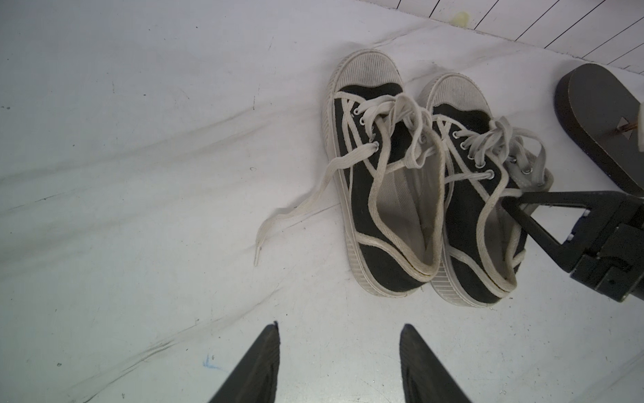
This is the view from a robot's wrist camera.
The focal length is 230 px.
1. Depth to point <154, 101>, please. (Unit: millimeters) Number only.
242
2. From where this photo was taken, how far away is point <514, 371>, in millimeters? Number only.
257
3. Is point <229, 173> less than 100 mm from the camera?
no
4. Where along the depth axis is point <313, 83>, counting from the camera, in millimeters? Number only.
273
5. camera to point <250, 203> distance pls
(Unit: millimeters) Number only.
240
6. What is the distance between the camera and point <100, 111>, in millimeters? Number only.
233
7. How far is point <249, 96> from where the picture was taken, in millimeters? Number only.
259
